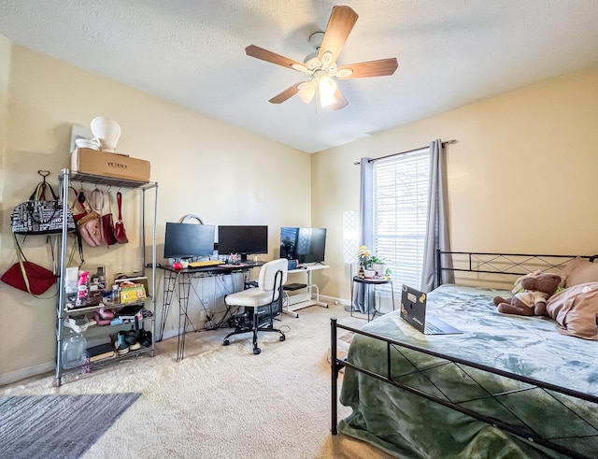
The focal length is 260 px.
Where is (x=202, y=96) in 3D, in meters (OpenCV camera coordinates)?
(-1.11, -1.53, 2.94)

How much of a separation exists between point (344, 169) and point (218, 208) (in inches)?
88.7

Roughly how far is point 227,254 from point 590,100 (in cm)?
413

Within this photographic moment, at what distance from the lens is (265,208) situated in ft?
13.5

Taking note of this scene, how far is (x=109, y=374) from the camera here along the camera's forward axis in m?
2.19

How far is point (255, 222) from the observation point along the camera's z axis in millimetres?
3961

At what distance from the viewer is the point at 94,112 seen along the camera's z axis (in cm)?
254

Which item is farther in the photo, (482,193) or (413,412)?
(482,193)

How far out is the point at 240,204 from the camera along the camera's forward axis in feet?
12.4

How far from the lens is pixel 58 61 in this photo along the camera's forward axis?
2342mm

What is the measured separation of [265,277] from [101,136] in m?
1.98

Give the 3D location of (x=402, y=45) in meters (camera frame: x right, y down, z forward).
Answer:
(0.87, -1.54, 2.14)

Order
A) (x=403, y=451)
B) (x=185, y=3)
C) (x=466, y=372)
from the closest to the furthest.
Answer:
(x=466, y=372), (x=403, y=451), (x=185, y=3)

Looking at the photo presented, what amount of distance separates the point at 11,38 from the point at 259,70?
200 cm

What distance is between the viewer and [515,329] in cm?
161

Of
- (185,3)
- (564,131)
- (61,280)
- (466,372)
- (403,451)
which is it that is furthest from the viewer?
(564,131)

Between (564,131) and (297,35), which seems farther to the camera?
(564,131)

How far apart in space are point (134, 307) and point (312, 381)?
189 centimetres

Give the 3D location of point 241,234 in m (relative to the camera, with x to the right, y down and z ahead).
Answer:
(-0.77, 0.06, 3.41)

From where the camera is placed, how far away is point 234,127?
146 inches

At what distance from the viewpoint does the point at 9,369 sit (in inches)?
81.7

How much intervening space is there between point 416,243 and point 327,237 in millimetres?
1545

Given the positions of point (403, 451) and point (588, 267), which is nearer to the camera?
point (403, 451)
